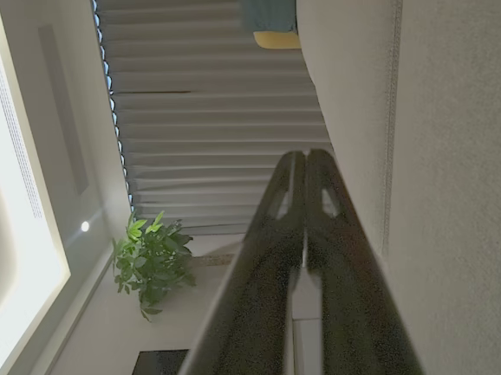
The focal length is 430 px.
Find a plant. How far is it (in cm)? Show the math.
Position in the image: (152, 252)
Opposite edges: (118, 286), (183, 233)
Size in the image = √((183 - 118)² + (286 - 233)²) = 84 px
Physical size ≈ 67.7 cm
Distance = focal length × physical size / size in the image = 430 × 67.7 / 84 = 346.6 cm
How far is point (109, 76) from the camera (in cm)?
391.3
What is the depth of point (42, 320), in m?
3.274
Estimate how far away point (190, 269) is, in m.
3.862
